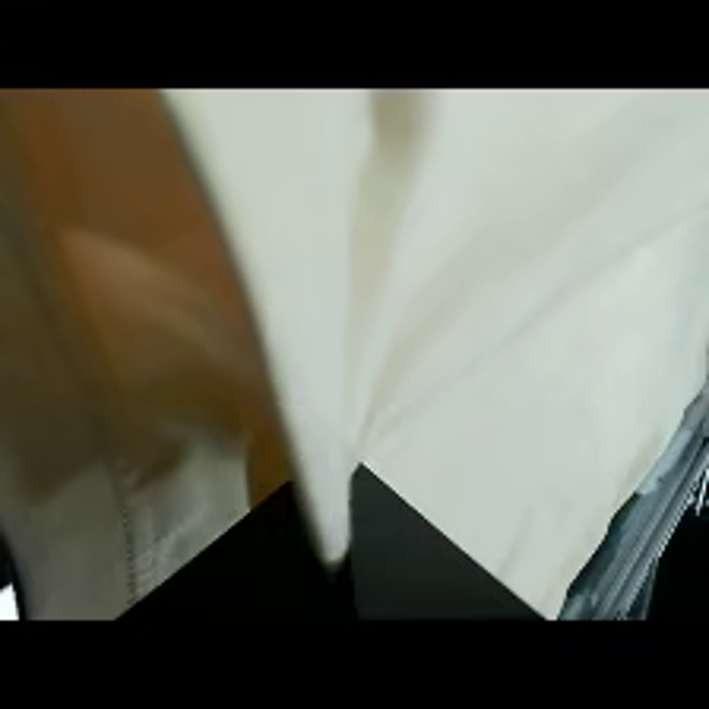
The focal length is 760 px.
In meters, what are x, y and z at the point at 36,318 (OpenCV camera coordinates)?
(-0.064, -0.011, 0.165)

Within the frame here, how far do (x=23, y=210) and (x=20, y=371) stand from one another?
35mm

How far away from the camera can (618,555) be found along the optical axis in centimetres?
71.7

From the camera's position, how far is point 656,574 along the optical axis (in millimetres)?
765

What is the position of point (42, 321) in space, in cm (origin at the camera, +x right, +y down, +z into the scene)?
(-6.3, -1.0, 16.6)

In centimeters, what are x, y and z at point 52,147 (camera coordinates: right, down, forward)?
(-5.7, -4.5, 15.5)

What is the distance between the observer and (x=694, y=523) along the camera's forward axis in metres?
0.778

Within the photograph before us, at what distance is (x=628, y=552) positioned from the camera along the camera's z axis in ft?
2.369

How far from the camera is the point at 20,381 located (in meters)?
0.166

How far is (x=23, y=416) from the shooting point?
0.552ft

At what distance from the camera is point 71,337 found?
17.1 cm

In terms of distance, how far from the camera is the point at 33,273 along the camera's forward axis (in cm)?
16.1

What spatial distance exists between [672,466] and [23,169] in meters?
0.819

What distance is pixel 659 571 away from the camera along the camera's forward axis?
2.514 feet
